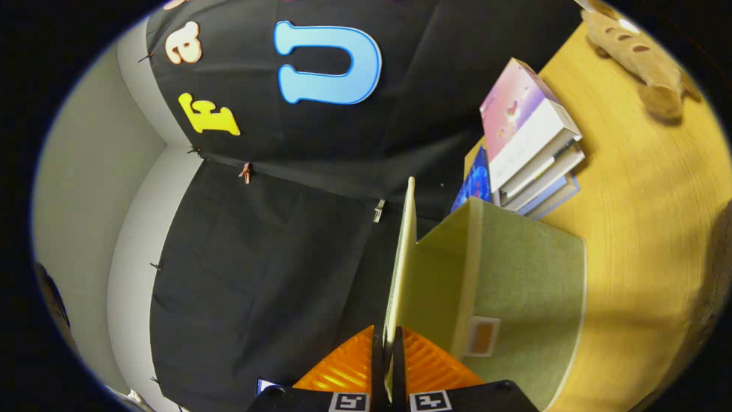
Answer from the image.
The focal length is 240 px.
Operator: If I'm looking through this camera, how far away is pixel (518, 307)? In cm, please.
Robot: 16 cm.
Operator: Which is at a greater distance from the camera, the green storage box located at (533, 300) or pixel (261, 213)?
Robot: Pixel (261, 213).
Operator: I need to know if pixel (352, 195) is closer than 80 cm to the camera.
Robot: No.
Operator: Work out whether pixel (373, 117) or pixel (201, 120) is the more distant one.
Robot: Pixel (201, 120).
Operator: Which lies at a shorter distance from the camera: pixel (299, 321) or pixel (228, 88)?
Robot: Pixel (228, 88).
